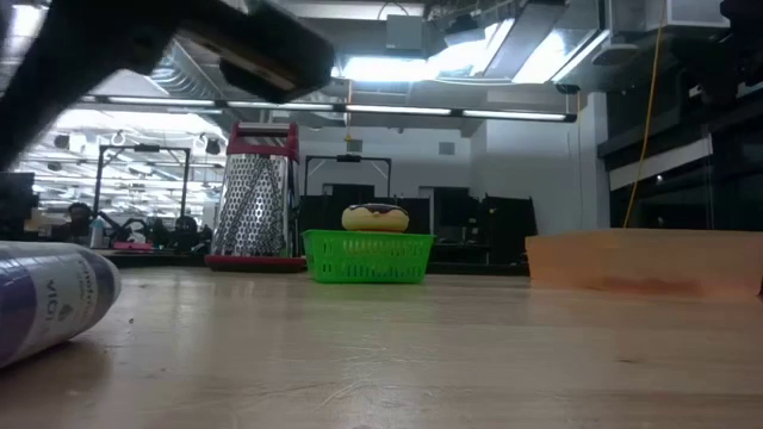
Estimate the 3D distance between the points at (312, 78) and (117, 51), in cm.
7.1
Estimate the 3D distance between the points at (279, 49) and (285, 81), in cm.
3.4
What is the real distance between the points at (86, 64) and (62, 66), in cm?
0.6
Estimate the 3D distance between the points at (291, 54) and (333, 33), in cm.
2.2
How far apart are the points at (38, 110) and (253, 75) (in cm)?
8.9
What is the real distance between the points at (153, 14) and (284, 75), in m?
0.057
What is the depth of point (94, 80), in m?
0.142
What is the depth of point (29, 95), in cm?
11.3
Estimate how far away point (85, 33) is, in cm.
11.3
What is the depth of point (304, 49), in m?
0.141
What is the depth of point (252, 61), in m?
0.157
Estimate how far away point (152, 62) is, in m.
0.144
